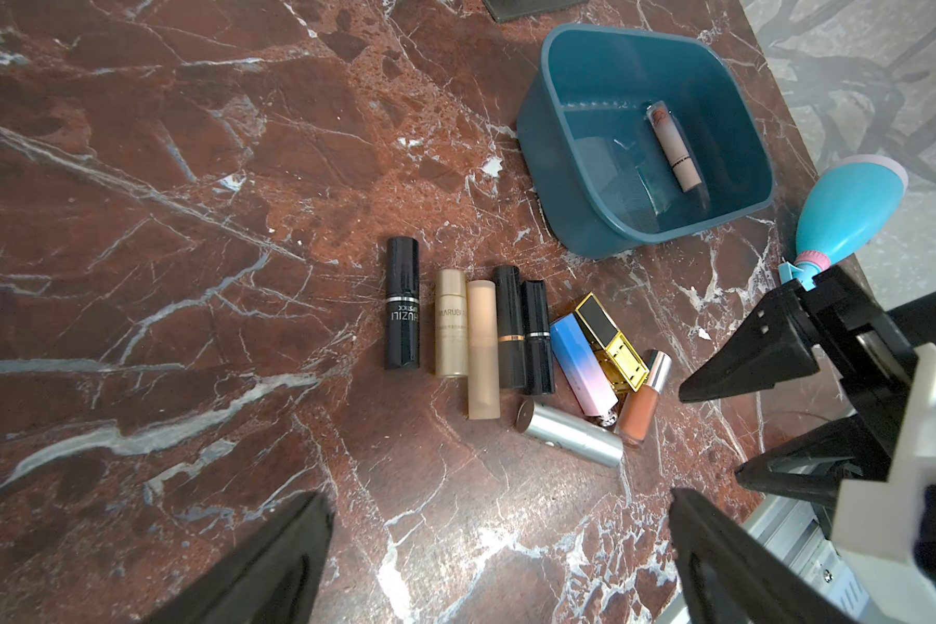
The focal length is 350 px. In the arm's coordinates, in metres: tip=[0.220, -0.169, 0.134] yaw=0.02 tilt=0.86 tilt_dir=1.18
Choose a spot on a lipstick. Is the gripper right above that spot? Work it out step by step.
Lipstick: at (403, 248)
Going straight down, the gripper lands at: (407, 464)
Error right in the image ≈ -0.015 m
Error up in the image ≈ 0.118 m
Image right, in the arm's axes = (cos(yaw), sin(yaw)) = (cos(0.02), sin(0.02)) = (1.000, 0.020)
Image up, in the arm's axes = (-sin(yaw), cos(yaw)) = (-0.020, 1.000)
Move = error right · image right + error up · image up = -0.015 · (1.000, 0.020) + 0.118 · (-0.020, 1.000) = (-0.017, 0.118) m
Target = tip + move = (0.220, -0.169) + (-0.017, 0.118) = (0.203, -0.051) m
Distance to move = √((-0.017)² + 0.118²) = 0.119 m
Lined up (within 0.02 m)? 0.119 ≥ 0.02, so no
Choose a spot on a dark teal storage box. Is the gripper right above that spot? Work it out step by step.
Dark teal storage box: at (573, 89)
Going straight down, the gripper lands at: (407, 464)
Error right in the image ≈ 0.123 m
Error up in the image ≈ 0.293 m
Image right, in the arm's axes = (cos(yaw), sin(yaw)) = (cos(0.02), sin(0.02)) = (1.000, 0.020)
Image up, in the arm's axes = (-sin(yaw), cos(yaw)) = (-0.020, 1.000)
Move = error right · image right + error up · image up = 0.123 · (1.000, 0.020) + 0.293 · (-0.020, 1.000) = (0.117, 0.295) m
Target = tip + move = (0.220, -0.169) + (0.117, 0.295) = (0.337, 0.126) m
Distance to move = √(0.117² + 0.295²) = 0.317 m
Lined up (within 0.02 m)? 0.317 ≥ 0.02, so no
